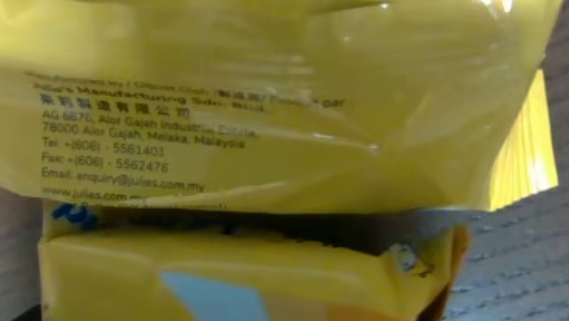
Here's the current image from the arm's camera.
Question: How far are the spot at (341, 290) and the spot at (552, 264) from each other?
A) 4.2 in B) 2.0 in
Answer: B)

Question: Taking 4.2 in as the threshold, is the spot at (341, 290) beyond it from the camera?
A) No B) Yes
Answer: A)

Question: Please verify whether the lens is less than 6 in from the spot at (338, 266).
A) No B) Yes
Answer: B)

Question: How far off is the spot at (138, 224) from whoever took this picture?
A) 2.9 in B) 5.0 in
Answer: A)

